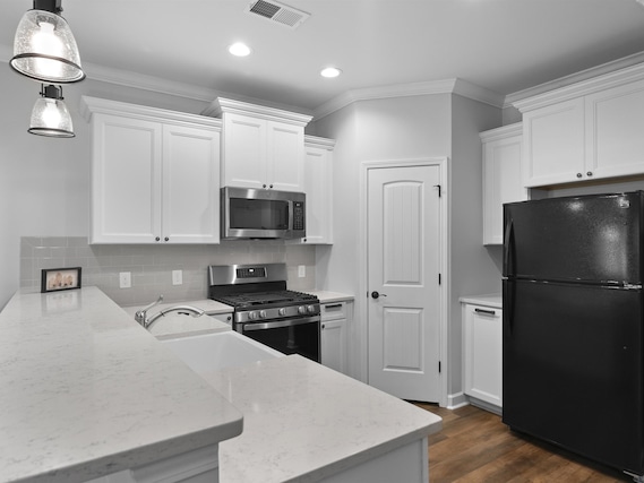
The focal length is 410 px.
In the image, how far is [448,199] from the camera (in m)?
3.43

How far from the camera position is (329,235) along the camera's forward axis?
3900mm

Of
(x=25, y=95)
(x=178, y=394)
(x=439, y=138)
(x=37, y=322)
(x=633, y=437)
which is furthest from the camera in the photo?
(x=439, y=138)

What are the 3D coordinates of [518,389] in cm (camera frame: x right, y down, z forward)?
(133, 100, 282)

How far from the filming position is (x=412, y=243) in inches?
139

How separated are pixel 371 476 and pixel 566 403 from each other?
7.25 feet

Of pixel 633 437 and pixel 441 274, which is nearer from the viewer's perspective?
pixel 633 437

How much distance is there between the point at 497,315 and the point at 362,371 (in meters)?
1.23

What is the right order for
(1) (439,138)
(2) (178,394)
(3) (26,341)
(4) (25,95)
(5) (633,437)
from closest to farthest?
(2) (178,394) → (3) (26,341) → (5) (633,437) → (4) (25,95) → (1) (439,138)

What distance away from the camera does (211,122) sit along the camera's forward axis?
321cm

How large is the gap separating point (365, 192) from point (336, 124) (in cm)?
78

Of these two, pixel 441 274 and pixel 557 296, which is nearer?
pixel 557 296

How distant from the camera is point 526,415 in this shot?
277cm

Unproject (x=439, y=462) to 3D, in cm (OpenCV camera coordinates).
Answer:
(73, 137, 258)

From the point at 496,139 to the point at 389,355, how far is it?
2069mm

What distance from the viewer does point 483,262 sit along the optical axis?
368 centimetres

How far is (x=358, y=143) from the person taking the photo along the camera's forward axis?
3.68m

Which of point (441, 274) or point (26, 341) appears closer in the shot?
point (26, 341)

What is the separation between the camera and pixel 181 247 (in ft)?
11.2

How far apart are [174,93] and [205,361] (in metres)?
2.31

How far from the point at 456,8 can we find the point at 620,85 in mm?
1226

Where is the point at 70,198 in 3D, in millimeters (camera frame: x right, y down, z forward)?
(-1846, -316, 3009)

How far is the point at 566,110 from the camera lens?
2941mm
